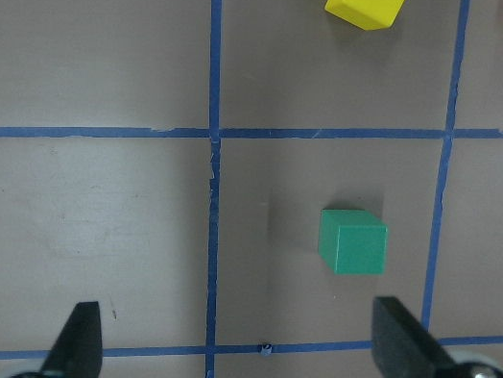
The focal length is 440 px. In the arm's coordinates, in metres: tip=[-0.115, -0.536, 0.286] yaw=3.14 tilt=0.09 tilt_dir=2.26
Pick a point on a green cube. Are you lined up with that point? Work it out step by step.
Green cube: at (352, 242)
Going straight down, the gripper lands at: (193, 155)
Gap right in the image ≈ 0.147 m
Gap up in the image ≈ -0.079 m
Image right, in the arm's axes = (cos(yaw), sin(yaw)) = (cos(3.14), sin(3.14)) = (-1.000, 0.002)
Image up, in the arm's axes = (-sin(yaw), cos(yaw)) = (-0.002, -1.000)
Move = gap right × image right + gap up × image up = 0.147 × (-1.000, 0.002) + (-0.079) × (-0.002, -1.000) = (-0.147, 0.079) m
Target = tip + move = (-0.115, -0.536) + (-0.147, 0.079) = (-0.262, -0.457) m
Length of the move = √((-0.147)² + 0.079²) = 0.167 m
Lined up (within 0.02 m)? 0.167 ≥ 0.02, so no
